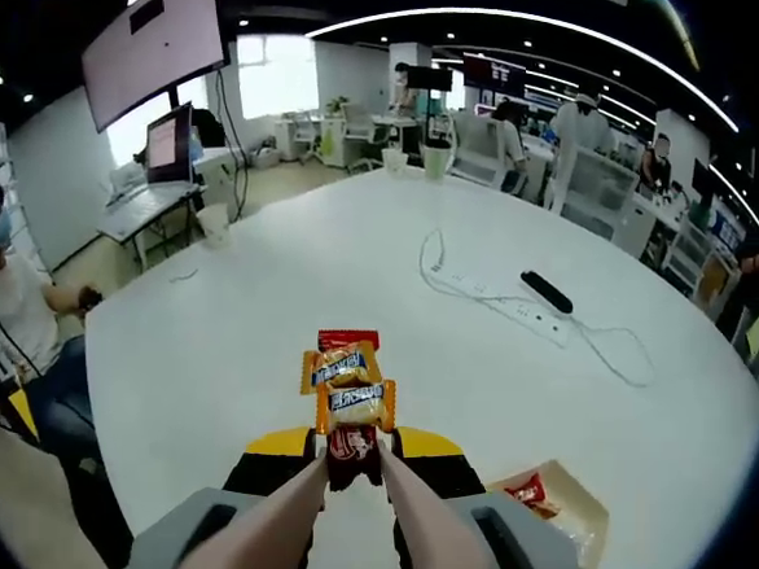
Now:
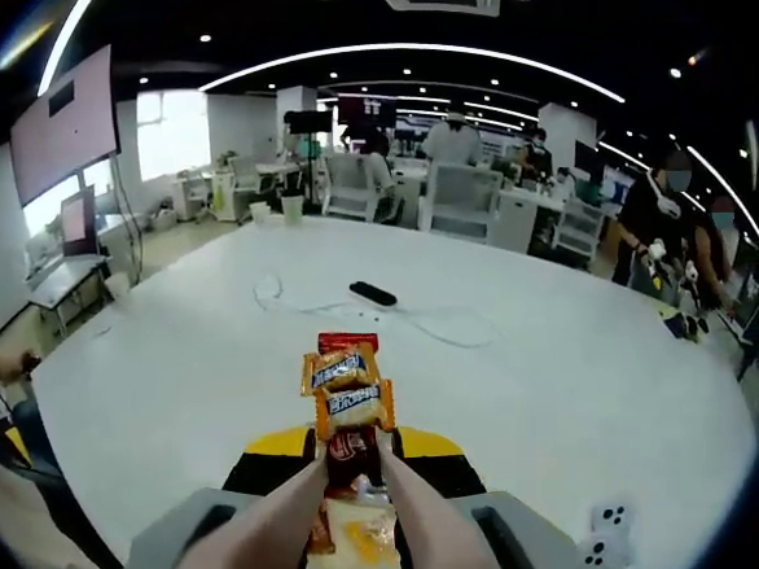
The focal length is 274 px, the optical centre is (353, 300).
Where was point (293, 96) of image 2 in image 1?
[407, 52]
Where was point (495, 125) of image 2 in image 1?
[610, 117]
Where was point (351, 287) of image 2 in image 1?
[523, 277]
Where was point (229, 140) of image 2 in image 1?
[338, 88]
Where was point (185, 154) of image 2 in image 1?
[291, 97]
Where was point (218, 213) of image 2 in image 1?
[324, 157]
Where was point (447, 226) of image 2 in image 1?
[575, 217]
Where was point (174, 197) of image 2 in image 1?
[277, 137]
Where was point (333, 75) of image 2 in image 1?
[450, 36]
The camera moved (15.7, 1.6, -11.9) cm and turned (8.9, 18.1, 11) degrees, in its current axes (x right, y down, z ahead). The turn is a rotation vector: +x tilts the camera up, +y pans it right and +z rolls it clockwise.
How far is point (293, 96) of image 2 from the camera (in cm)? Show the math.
Same point in image 1: (407, 52)
Lens distortion: too large to triangulate
Depth ≈ 456.6 cm
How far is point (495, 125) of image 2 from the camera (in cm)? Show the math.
Same point in image 1: (610, 117)
Lens distortion: too large to triangulate
Depth ≈ 461.7 cm
